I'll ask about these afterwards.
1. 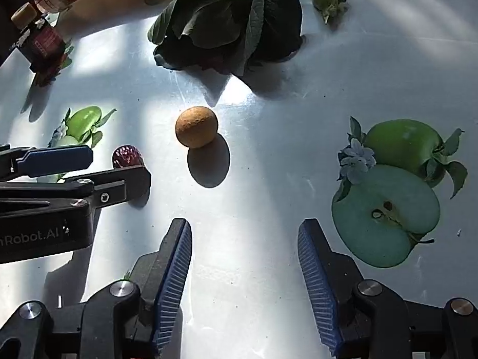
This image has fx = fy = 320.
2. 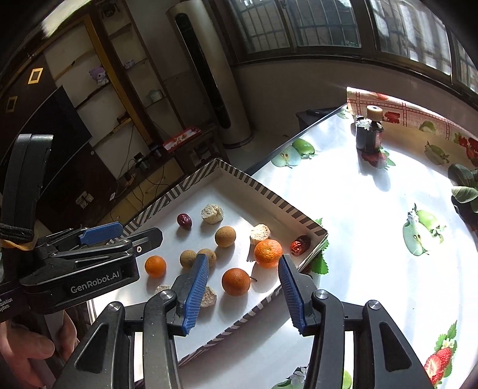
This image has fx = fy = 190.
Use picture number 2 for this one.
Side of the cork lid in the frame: right.
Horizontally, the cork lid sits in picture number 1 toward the left.
